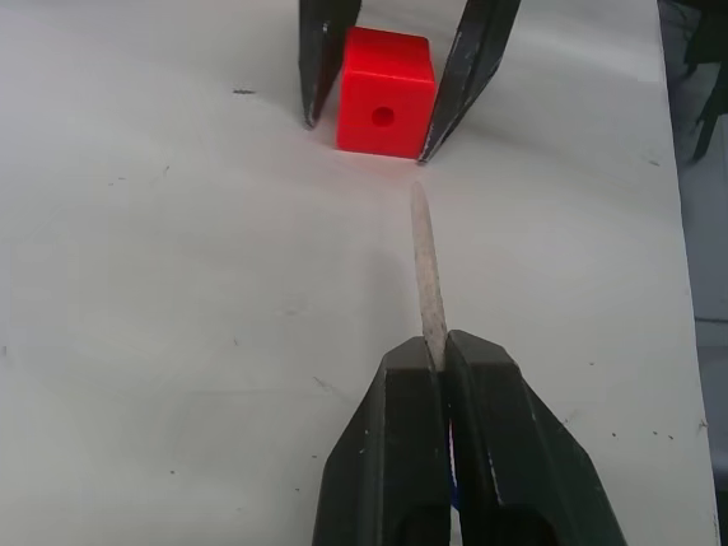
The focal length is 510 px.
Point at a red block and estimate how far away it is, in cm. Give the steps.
Position in the image: (388, 82)
Endpoints: (380, 153), (394, 33)
Span in pixels = √((394 - 380)² + (153 - 33)²) = 121 px
Real span ≈ 3.8 cm
Depth = focal length × real span / span in pixels = 510 × 3.8 / 121 = 16.0 cm
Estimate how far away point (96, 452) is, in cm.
10.6
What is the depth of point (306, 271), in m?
0.139
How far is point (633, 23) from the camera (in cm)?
27.2
